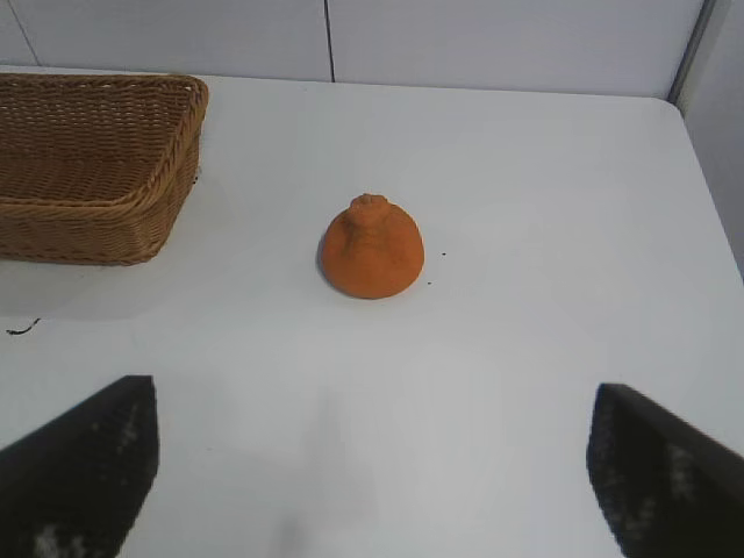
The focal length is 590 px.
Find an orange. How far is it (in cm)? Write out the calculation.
Location: (372, 249)
Endpoints: (335, 288), (409, 215)
Size in the image = √((409 − 335)² + (288 − 215)²) = 104 px
Physical size ≈ 8.3 cm
Depth = focal length × physical size ÷ size in the image = 590 × 8.3 ÷ 104 = 47.1 cm
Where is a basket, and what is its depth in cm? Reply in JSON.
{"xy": [99, 222], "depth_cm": 43.2}
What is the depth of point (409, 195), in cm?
55.5
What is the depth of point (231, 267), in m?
0.487
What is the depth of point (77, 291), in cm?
46.8
